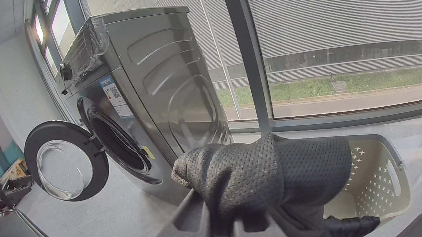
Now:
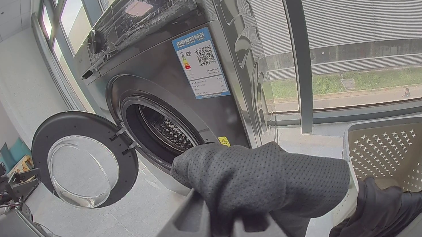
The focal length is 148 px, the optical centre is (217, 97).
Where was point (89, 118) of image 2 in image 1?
[68, 126]
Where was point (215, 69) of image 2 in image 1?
[122, 101]
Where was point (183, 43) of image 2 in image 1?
[103, 83]
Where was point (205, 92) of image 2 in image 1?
[123, 114]
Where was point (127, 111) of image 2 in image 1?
[93, 122]
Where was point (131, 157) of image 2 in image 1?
[102, 158]
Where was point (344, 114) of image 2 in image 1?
[310, 123]
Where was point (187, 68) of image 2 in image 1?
[110, 98]
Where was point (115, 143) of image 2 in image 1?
[88, 147]
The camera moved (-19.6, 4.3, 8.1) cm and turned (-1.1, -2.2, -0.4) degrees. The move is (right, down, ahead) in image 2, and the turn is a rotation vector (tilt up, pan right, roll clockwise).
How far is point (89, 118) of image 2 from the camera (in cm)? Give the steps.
In image 1: (68, 126)
Lens distortion: too large to triangulate
Depth by eye ≈ 42.5 cm
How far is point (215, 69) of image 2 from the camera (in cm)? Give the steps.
In image 1: (122, 101)
Lens distortion: too large to triangulate
Depth by eye ≈ 22.2 cm
